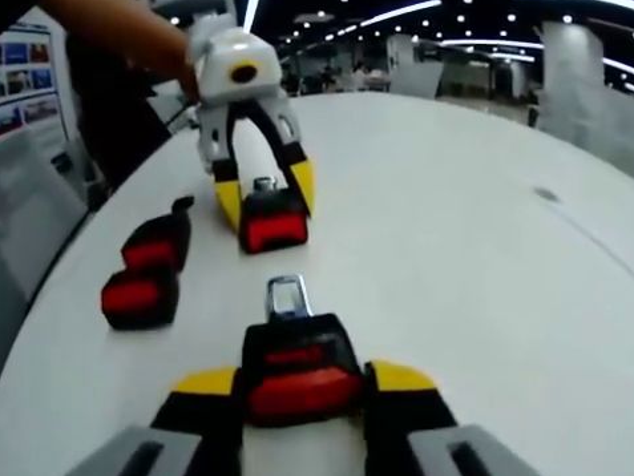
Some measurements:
<question>Who's closer to the camera, the surface at (202,173) or the surface at (504,335)?</question>
<answer>surface at (504,335)</answer>
<question>What's the depth to the surface at (423,55)? Report lengths in cm. Number only.</question>
<answer>497.8</answer>
<question>Depth reading at the surface at (134,339)? Report lengths in cm. Number only.</question>
<answer>14.5</answer>
<question>Could you tell me how far apart the surface at (156,205) and the surface at (504,335) really are? Report lengths in cm. Number only.</question>
<answer>39.3</answer>
<question>What is the direct line distance between the surface at (134,339) and the surface at (423,55)? Report lengths in cm. Number only.</question>
<answer>686.0</answer>
<question>Give me the range from the camera to the surface at (156,205). Report lengths in cm. Number only.</question>
<answer>32.9</answer>
